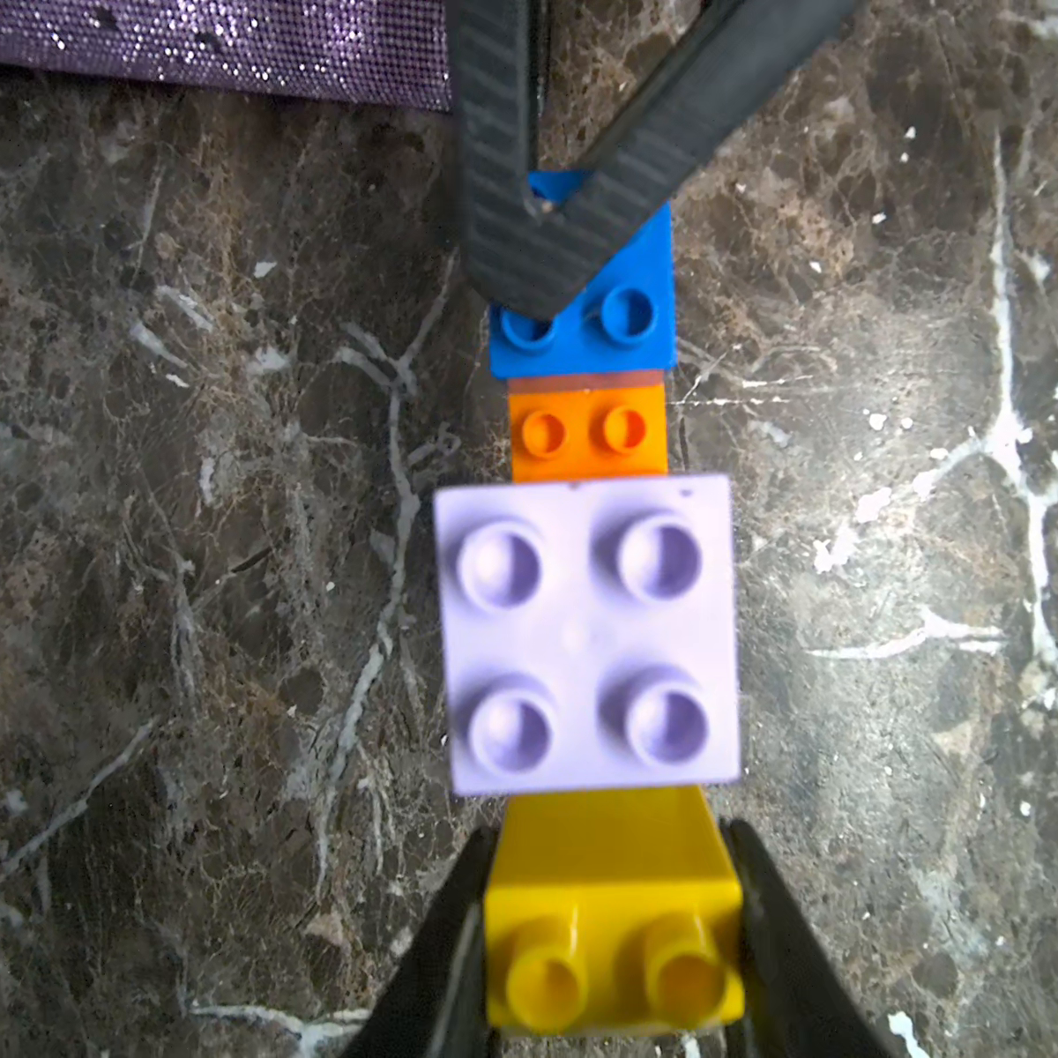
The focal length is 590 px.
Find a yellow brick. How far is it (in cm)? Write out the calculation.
Pixel: (611, 890)
Opposite edges: (485, 916), (741, 908)
Apparent span = sqrt((741 - 485)^2 + (916 - 908)^2) = 256 px
Actual span ≈ 3.1 cm
Distance from the camera = focal length * actual span / apparent span = 590 * 3.1 / 256 = 7.1 cm
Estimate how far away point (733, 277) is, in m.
0.214
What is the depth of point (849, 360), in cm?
21.5
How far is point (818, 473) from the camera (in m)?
0.217
